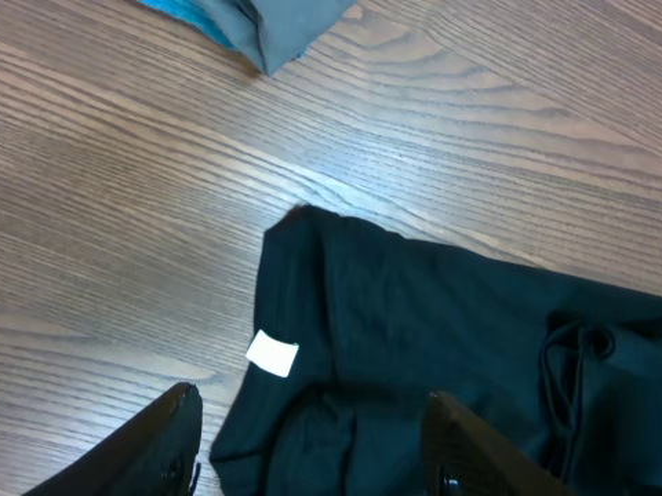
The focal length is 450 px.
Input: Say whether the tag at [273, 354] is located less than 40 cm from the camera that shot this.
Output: yes
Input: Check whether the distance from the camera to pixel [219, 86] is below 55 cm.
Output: yes
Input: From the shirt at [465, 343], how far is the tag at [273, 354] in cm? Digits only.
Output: 15.2
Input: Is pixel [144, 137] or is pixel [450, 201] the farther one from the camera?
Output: pixel [450, 201]
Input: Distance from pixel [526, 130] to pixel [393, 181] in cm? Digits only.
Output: 11.8
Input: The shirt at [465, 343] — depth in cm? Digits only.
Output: 36.0
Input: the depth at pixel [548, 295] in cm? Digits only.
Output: 37.5
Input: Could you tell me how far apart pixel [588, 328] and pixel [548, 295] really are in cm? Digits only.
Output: 4.7
